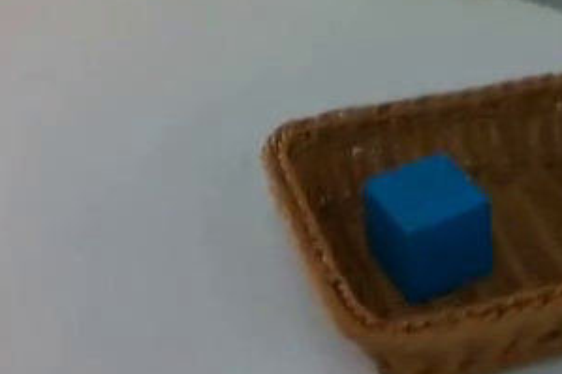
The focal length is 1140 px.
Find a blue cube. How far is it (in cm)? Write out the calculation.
Pixel: (425, 209)
Opposite edges: (409, 163), (451, 290)
Size in the image = sqrt((451 - 409)^2 + (290 - 163)^2) = 134 px
Real size ≈ 7.0 cm
Depth = focal length * real size / size in the image = 1140 * 7.0 / 134 = 59.6 cm
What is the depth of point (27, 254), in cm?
64.9
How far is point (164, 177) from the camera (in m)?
0.704
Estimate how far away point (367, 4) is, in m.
0.871
